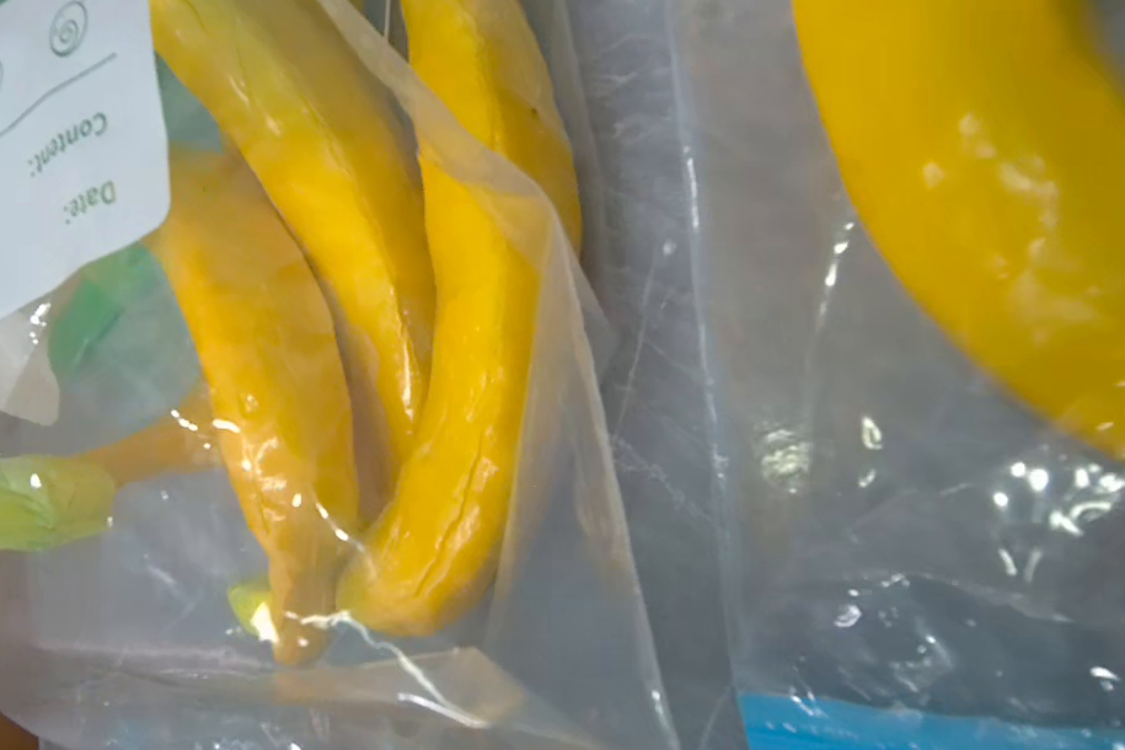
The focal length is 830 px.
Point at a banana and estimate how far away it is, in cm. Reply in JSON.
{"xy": [256, 55], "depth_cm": 16.2}
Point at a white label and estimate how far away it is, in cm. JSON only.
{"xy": [43, 143], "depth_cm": 15.3}
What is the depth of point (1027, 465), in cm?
12.5
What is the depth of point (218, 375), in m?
0.156
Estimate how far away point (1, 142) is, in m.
0.158
